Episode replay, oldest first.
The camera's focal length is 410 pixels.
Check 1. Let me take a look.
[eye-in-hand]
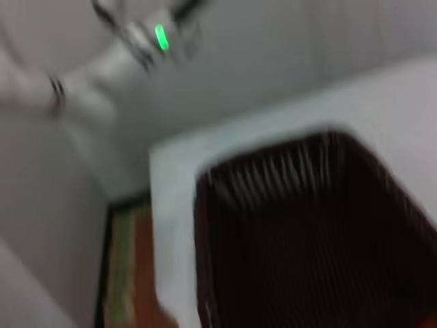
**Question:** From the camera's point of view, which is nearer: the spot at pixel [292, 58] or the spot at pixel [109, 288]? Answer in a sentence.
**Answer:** The spot at pixel [292, 58] sits closer.

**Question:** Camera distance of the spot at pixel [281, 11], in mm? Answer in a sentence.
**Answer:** It's 1162mm away.

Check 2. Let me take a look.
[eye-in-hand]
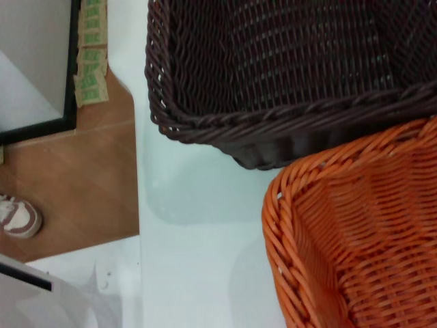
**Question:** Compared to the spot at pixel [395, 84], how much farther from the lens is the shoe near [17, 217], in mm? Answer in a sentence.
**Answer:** My estimate is 855mm.

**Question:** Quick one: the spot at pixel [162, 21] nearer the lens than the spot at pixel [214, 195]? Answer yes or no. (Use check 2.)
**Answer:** Yes.

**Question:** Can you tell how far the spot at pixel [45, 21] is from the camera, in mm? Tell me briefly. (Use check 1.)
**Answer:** Around 1113mm.

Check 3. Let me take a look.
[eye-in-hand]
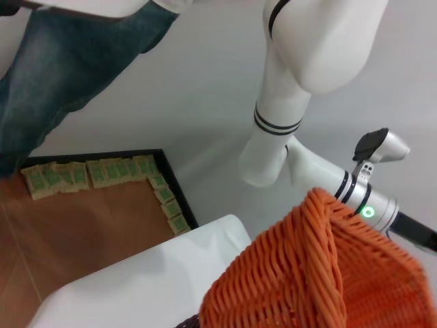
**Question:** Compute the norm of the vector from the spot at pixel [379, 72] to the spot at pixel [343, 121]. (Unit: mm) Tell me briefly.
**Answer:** approx 151mm

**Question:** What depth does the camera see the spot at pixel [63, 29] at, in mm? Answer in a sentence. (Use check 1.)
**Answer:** It's about 1127mm away.

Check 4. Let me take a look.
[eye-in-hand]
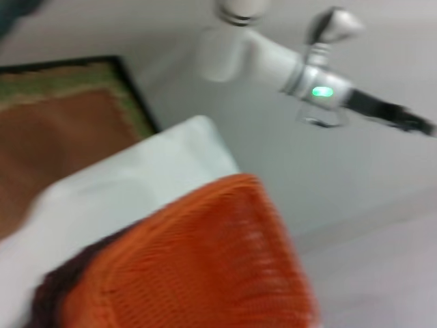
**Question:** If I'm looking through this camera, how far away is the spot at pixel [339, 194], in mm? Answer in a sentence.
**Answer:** I'd say 1257mm.

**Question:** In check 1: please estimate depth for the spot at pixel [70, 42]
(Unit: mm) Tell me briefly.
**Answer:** 1148mm.

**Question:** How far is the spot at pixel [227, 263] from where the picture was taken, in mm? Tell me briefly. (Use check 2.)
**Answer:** Somewhere near 323mm.

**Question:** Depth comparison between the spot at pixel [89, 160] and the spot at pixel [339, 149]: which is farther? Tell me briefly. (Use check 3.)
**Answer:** Looks like the spot at pixel [89, 160].

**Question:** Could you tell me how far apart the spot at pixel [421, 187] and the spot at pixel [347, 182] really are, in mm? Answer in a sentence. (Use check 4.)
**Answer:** I'd say 215mm.

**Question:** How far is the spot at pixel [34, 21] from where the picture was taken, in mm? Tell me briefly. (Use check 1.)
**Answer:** 1110mm or so.

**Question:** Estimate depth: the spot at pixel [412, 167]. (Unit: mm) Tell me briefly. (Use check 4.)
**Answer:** Around 1185mm.

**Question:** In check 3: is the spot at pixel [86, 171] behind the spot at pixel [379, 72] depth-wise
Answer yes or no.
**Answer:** Yes.

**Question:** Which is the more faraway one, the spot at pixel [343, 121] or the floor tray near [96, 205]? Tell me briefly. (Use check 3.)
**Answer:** The floor tray near [96, 205], by depth.

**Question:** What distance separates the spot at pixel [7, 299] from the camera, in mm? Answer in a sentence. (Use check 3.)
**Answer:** The spot at pixel [7, 299] sits about 1056mm away.

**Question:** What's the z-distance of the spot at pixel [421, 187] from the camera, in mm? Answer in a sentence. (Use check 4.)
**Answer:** Its depth is about 1223mm.

